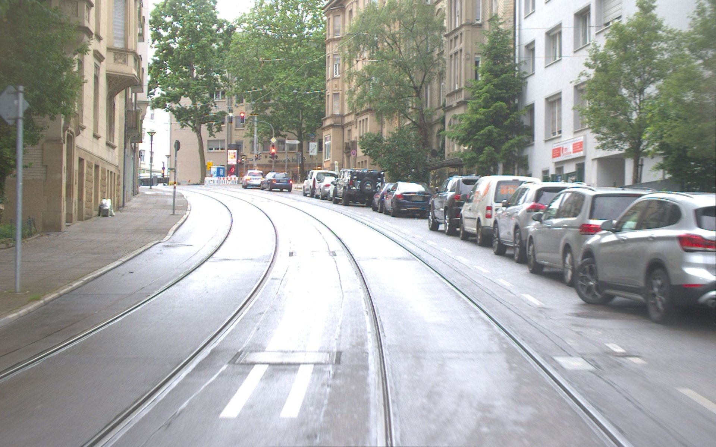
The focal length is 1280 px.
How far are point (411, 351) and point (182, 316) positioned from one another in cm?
427

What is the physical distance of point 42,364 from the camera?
11722 millimetres

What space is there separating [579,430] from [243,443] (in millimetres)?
2210

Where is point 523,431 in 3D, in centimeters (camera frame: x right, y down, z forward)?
(109, 137, 831)

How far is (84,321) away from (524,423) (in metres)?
7.61

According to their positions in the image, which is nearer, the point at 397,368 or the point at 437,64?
the point at 397,368

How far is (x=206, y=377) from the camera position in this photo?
1063 cm

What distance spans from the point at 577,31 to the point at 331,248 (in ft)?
83.7

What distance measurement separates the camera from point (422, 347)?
1260 cm

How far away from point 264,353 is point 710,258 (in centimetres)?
562

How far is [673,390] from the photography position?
10236 mm

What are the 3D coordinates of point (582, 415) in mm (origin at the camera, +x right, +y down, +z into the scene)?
(1582, 1362, 8901)

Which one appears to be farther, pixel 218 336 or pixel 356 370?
pixel 218 336

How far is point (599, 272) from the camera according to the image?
18058 mm

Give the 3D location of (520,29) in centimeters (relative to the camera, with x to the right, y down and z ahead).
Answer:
(775, -885, 6012)

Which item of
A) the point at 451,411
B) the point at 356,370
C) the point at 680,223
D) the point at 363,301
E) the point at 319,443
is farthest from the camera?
the point at 363,301

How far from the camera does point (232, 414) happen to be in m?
8.82

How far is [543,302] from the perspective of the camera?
17.9 metres

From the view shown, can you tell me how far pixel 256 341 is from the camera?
13.1 meters

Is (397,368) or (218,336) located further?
(218,336)

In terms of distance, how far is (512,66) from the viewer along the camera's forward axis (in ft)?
196

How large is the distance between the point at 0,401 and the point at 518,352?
501cm

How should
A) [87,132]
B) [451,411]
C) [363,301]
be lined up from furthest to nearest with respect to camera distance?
[87,132] > [363,301] > [451,411]
